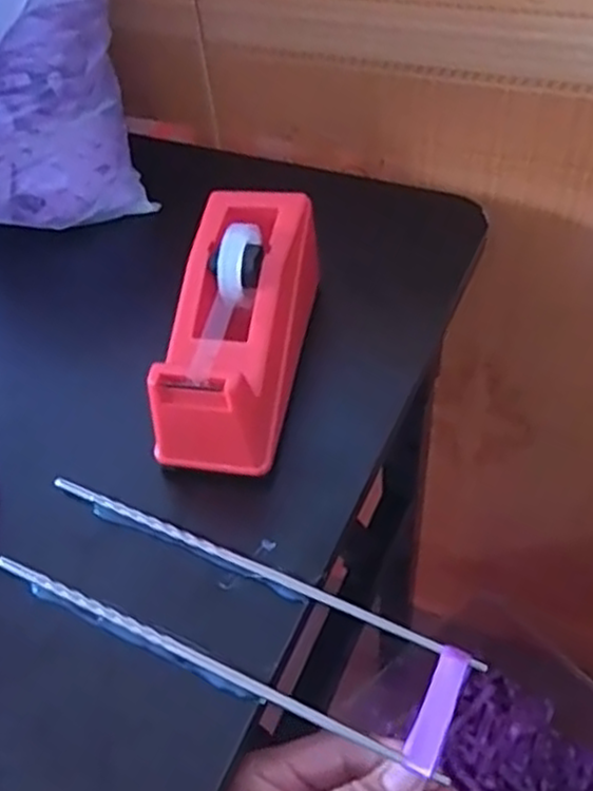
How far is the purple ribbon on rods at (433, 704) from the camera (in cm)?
30.0
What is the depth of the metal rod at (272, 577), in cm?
35.7
